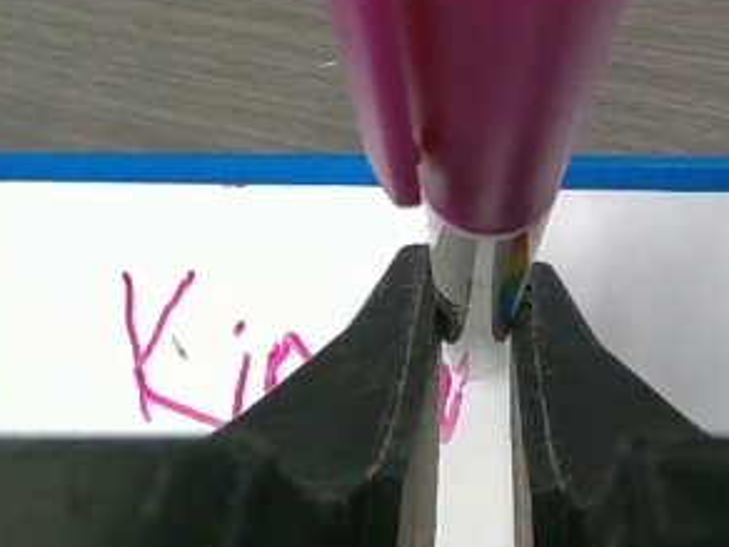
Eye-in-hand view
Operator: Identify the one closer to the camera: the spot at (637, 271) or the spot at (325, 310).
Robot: spot at (637, 271)
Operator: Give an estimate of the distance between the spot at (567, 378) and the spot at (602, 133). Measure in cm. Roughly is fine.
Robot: 26
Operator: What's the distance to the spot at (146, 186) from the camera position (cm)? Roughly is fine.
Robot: 22
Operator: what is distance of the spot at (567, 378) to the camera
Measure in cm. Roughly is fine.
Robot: 10
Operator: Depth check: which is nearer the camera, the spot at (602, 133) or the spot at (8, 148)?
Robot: spot at (602, 133)
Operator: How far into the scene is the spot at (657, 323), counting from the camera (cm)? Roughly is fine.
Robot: 19
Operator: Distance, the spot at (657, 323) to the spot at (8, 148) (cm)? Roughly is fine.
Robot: 35
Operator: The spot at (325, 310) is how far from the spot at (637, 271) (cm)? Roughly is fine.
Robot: 7
